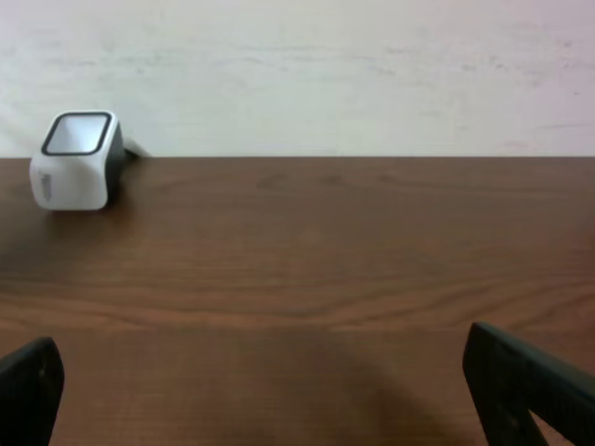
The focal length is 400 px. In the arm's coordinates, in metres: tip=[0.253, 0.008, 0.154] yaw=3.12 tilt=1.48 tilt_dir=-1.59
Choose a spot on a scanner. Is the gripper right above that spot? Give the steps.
Scanner: pixel (79, 162)
Where the gripper would land: below the image
Offset right in the image: about -0.198 m
Offset up in the image: about 0.354 m
Image right, in the arm's axes = (cos(yaw), sin(yaw)) = (cos(3.12), sin(3.12)) = (-1.000, 0.022)
Image up, in the arm's axes = (-sin(yaw), cos(yaw)) = (-0.022, -1.000)
Move = offset right * image right + offset up * image up = -0.198 * (-1.000, 0.022) + 0.354 * (-0.022, -1.000) = (0.190, -0.358) m
Target = tip + move = (0.253, 0.008) + (0.190, -0.358) = (0.443, -0.350) m
Length of the move = sqrt(0.190^2 + (-0.358)^2) = 0.405 m
Lined up (within 0.02 m)? 0.405 >= 0.02, so no
